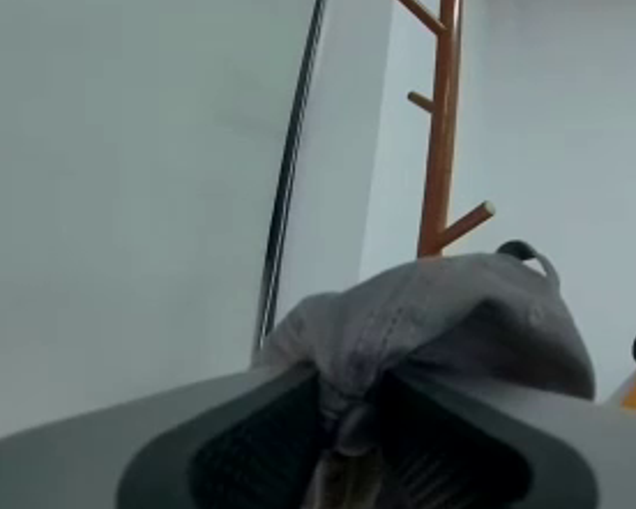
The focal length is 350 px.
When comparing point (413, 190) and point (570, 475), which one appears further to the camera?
point (413, 190)

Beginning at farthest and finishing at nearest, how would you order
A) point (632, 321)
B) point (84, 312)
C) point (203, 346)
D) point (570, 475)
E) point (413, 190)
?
point (632, 321) > point (413, 190) > point (203, 346) > point (84, 312) > point (570, 475)

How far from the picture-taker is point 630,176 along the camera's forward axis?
1101 millimetres

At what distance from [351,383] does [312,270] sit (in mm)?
755

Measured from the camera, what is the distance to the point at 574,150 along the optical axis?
123.2 cm

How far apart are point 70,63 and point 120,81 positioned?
0.09 metres

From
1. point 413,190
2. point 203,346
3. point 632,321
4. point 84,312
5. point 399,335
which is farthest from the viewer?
point 632,321

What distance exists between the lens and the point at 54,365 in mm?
544

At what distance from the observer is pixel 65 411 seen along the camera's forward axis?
57.2 centimetres

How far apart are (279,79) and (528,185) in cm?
119.6

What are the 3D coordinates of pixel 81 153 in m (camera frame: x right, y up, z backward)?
(-0.395, 0.155, -0.506)

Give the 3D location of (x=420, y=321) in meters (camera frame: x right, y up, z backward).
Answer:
(0.031, -0.021, -0.103)

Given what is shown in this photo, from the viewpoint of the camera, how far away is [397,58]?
0.74 metres

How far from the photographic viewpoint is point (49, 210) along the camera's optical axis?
19.32 inches

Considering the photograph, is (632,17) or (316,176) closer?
(316,176)

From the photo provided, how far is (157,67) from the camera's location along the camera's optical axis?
556mm

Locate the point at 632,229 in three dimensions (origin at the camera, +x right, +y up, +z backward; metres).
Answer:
(1.286, 0.059, -1.112)

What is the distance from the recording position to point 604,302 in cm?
119.0

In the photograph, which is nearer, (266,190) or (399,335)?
(399,335)

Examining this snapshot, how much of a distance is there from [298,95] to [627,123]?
1.40m

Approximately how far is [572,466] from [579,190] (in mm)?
1620

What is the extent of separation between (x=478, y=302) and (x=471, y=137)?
1.43 m

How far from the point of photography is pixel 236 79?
0.69 m
